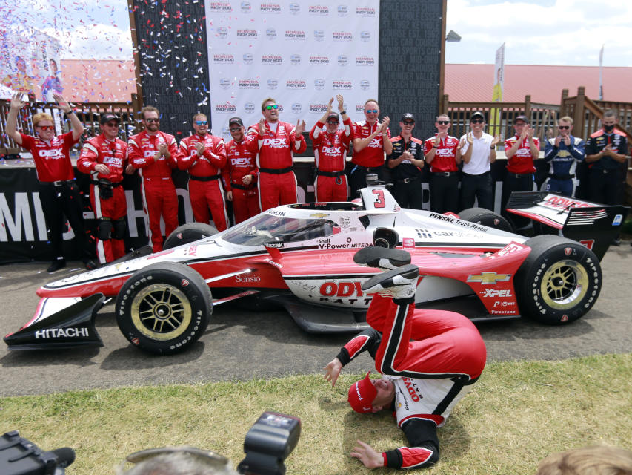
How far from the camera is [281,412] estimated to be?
3.12 metres

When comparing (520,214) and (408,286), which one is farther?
(520,214)

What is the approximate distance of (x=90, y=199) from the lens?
22.3ft

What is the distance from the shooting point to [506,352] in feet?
13.0

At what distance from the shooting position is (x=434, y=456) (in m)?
2.60

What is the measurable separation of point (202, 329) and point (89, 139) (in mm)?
4099

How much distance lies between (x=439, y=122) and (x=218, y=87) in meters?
4.29

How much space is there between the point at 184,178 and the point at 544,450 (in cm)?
622

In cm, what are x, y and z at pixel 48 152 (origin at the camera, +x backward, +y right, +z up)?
(-656, -369, 117)

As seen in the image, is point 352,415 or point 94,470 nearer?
point 94,470

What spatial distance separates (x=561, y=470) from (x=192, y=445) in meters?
2.25

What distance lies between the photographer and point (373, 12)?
873cm

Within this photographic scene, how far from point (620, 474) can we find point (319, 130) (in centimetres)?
608

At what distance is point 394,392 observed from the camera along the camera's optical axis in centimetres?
308

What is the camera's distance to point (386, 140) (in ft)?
21.9

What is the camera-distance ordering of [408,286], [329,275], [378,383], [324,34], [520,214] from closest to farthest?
[408,286] → [378,383] → [329,275] → [520,214] → [324,34]

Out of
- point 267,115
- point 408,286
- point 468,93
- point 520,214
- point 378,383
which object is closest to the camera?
point 408,286

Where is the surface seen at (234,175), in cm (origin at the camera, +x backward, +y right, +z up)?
(-716, -124, 95)

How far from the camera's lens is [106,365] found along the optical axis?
3930mm

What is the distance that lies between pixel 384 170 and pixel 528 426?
475cm

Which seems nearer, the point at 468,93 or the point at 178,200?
the point at 178,200

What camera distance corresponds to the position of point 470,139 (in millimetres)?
6933

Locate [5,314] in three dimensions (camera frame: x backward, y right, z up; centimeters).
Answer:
(-518, -337, -83)
